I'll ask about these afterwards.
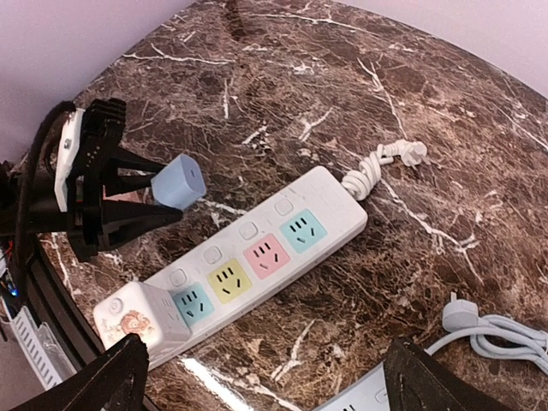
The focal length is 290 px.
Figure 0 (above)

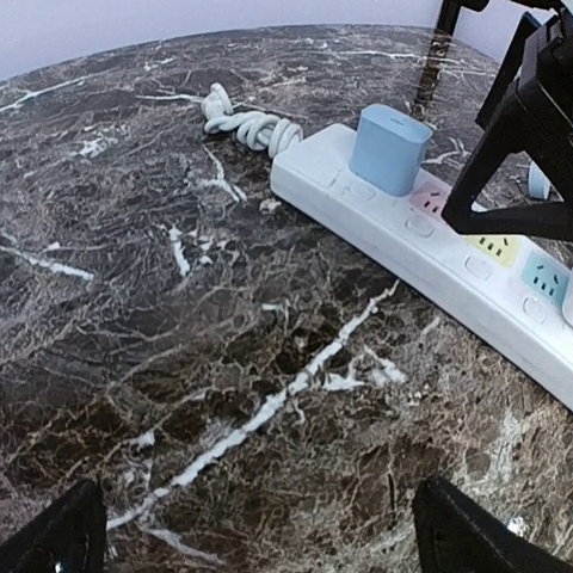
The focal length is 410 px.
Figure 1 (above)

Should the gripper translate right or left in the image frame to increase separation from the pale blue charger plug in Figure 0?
right
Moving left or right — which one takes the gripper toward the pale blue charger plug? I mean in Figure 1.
right
